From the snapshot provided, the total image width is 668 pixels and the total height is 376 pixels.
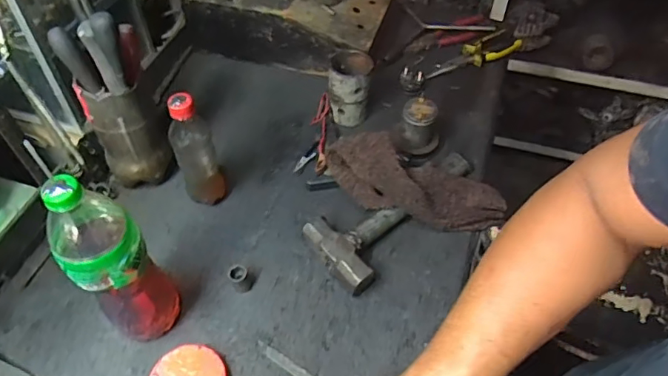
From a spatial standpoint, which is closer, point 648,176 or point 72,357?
point 648,176

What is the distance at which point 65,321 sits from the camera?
0.663 m

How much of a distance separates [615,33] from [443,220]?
1056 millimetres

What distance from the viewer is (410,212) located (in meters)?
0.711

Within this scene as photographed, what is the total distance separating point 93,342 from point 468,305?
0.474 metres

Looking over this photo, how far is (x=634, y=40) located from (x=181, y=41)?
1211 millimetres

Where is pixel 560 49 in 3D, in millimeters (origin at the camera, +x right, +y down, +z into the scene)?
(657, -402, 1492)

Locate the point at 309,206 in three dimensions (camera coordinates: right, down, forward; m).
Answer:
(-0.037, 0.028, 0.767)

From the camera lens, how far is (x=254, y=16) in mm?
883

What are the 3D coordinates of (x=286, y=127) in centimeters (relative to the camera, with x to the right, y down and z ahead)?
(-8.4, -10.6, 90.1)

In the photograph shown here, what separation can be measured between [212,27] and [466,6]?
1.029 metres

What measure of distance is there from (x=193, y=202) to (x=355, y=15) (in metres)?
0.433

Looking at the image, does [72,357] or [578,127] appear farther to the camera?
[578,127]

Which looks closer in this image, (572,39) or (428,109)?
(428,109)

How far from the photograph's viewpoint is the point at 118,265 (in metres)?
0.499

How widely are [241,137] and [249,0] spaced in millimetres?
236

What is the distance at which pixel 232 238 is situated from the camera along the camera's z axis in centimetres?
74.0

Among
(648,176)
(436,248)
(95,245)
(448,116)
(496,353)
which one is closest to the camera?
(648,176)

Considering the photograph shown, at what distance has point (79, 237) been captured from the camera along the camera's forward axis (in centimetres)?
47.3

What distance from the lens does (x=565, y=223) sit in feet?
1.344

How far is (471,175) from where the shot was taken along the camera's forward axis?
0.805 meters

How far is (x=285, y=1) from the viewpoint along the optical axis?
2.913ft

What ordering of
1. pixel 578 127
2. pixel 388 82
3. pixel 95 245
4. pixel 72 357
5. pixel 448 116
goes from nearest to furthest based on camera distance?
pixel 95 245 < pixel 72 357 < pixel 448 116 < pixel 388 82 < pixel 578 127
